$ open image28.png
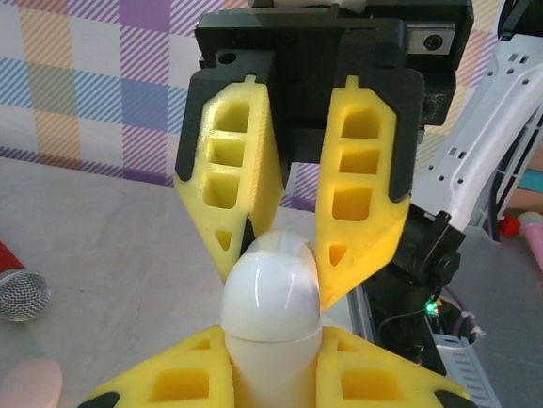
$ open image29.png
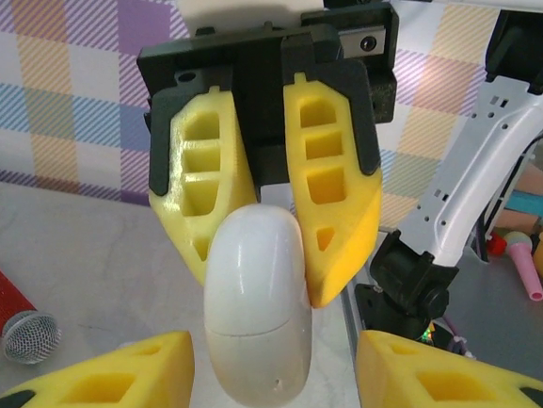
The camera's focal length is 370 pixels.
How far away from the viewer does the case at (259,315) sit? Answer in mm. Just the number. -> 70
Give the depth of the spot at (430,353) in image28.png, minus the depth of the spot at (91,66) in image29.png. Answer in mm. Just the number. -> -257
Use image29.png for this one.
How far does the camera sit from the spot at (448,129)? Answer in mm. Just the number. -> 689
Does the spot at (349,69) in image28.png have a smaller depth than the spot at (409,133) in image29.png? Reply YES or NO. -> YES.
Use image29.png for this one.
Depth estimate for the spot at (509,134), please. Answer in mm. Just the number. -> 349
